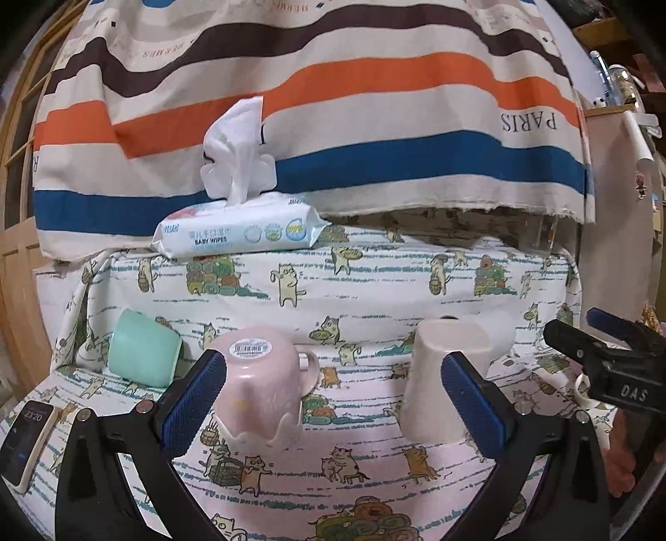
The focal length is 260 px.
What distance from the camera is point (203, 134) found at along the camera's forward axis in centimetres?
29.0

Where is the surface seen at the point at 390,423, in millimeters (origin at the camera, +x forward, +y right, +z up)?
(220, 58, -144)

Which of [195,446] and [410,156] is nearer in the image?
[195,446]

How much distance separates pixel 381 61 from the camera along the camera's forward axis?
0.895 ft

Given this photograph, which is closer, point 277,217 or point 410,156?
point 277,217

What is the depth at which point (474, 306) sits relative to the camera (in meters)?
0.34

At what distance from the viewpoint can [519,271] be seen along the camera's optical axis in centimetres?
34.4

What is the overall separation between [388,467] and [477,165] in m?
0.36

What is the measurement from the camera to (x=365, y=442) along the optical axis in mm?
197

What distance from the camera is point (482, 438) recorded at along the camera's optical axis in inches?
2.43

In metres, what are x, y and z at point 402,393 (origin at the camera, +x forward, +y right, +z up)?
(0.266, 0.082, -0.134)

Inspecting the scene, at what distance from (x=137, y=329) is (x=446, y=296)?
40.4 centimetres

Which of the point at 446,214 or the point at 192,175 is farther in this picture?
the point at 446,214

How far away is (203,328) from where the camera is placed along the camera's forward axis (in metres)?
0.31

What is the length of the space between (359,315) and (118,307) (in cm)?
34.9

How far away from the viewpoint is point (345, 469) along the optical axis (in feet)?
0.55

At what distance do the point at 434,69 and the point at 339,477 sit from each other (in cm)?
49.7

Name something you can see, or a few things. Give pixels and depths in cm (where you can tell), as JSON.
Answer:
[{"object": "striped cloth", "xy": [333, 104], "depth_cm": 30.5}, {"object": "phone", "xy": [27, 441]}, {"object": "mint cup", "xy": [142, 354], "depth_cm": 23.2}, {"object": "pink cup", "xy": [260, 385], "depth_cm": 16.4}, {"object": "baby wipes pack", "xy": [239, 229], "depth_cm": 27.4}, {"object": "cream cup", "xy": [437, 381]}]
